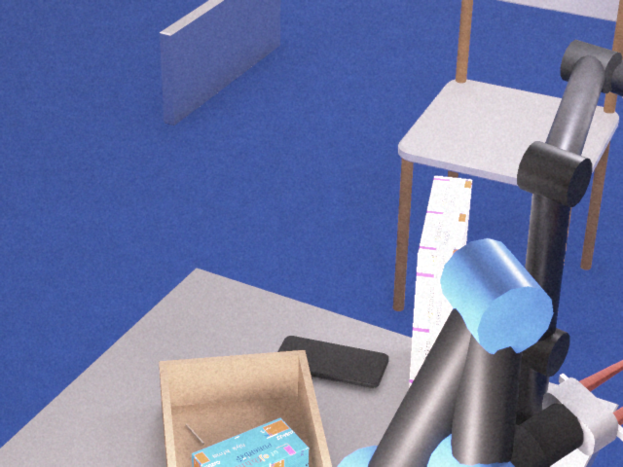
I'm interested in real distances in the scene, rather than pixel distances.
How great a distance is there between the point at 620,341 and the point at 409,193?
0.636 metres

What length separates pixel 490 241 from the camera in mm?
1455

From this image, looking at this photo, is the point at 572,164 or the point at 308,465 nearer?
the point at 572,164

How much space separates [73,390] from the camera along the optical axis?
6.285 feet

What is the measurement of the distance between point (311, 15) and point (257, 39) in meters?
0.453

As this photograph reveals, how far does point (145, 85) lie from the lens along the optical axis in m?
4.428

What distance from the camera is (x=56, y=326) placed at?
332.7cm

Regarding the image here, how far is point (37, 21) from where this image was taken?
4832mm

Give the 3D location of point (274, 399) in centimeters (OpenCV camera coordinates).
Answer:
(-5.2, 23.1, 190.2)

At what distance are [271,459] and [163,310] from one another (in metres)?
0.467

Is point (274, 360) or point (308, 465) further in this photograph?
point (274, 360)

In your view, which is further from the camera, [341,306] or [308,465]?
[341,306]

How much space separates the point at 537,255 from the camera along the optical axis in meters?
1.677

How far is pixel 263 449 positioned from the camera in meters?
1.693

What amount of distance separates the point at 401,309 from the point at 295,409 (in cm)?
153.7

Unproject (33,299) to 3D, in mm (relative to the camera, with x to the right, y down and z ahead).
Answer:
(-695, 164, 3421)

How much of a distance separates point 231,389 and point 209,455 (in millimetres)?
213

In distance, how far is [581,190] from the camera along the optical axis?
1.630 metres

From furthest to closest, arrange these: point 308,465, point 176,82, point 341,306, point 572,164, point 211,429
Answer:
1. point 176,82
2. point 341,306
3. point 211,429
4. point 308,465
5. point 572,164

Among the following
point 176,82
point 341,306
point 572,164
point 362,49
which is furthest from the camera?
point 362,49

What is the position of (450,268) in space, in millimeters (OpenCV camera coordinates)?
(147, 37, 1451)

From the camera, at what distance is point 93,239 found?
3654 millimetres

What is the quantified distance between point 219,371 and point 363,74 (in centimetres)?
276.5
